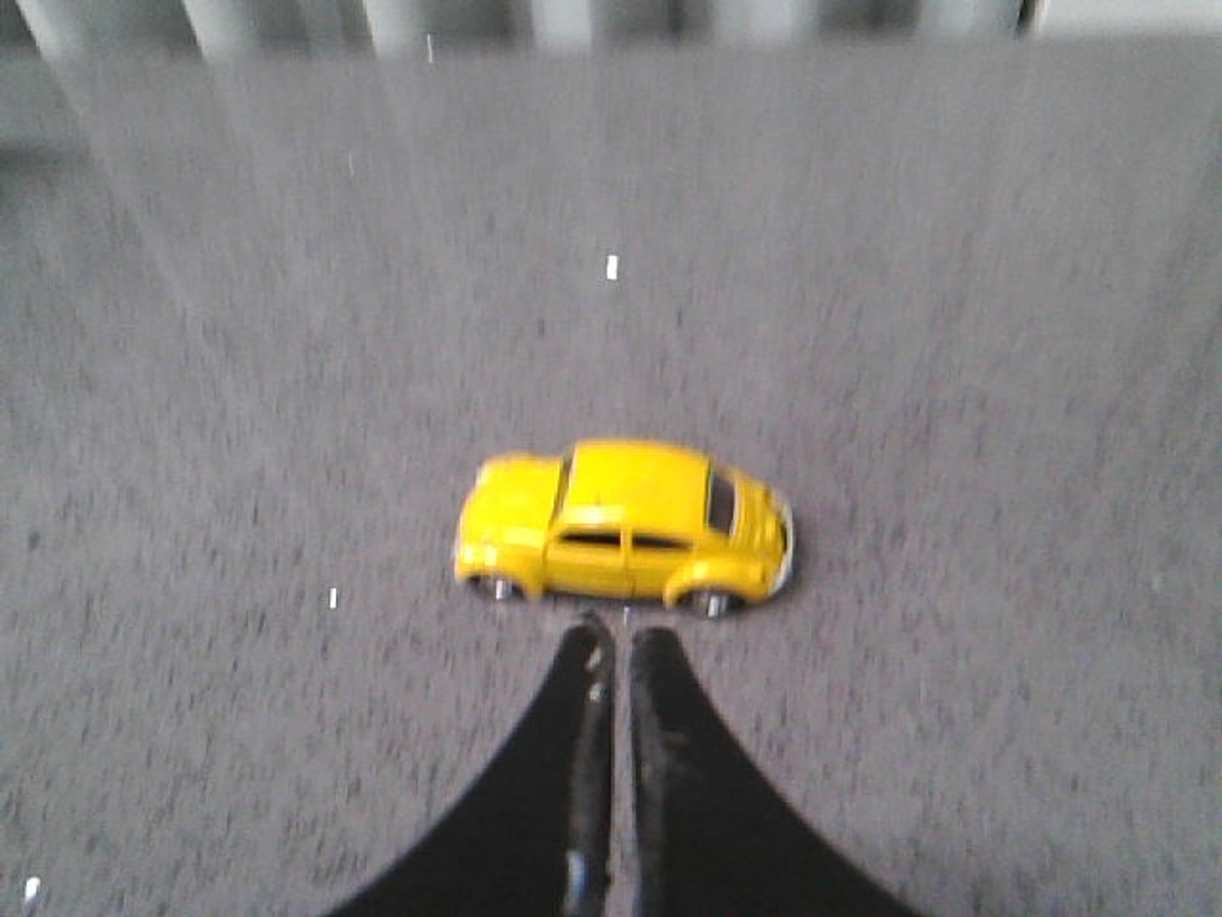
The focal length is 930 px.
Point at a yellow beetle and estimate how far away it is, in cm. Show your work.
Location: (613, 516)
Edge pixels: (462, 511), (793, 538)
Apparent size = sqrt((793 - 462)^2 + (538 - 511)^2) = 332 px
Actual size ≈ 10.8 cm
Depth = focal length * actual size / apparent size = 930 * 10.8 / 332 = 30.3 cm
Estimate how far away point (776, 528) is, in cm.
30.0
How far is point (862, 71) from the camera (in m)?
0.537
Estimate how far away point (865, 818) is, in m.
0.252
